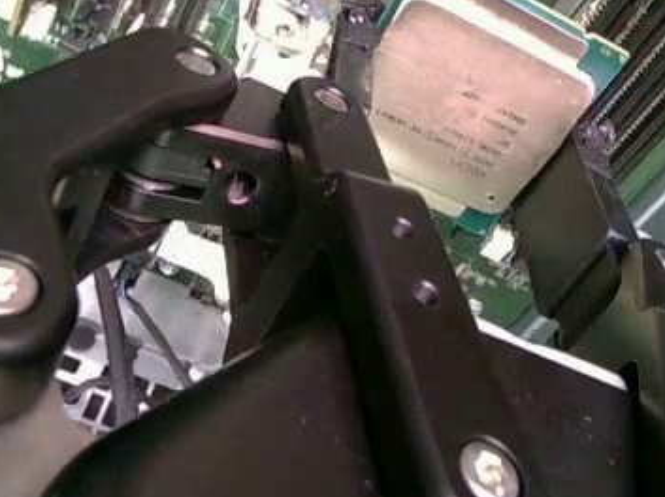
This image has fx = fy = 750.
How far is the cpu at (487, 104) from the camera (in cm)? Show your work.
Actual size: about 4.4 cm
Edges: (377, 39), (559, 146)
Size in the image = sqrt((559 - 377)^2 + (146 - 39)^2) = 211 px
Distance from the camera = focal length * actual size / size in the image = 750 * 4.4 / 211 = 15.6 cm
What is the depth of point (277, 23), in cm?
19.0
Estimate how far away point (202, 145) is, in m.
0.103
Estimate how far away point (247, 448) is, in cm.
6.2
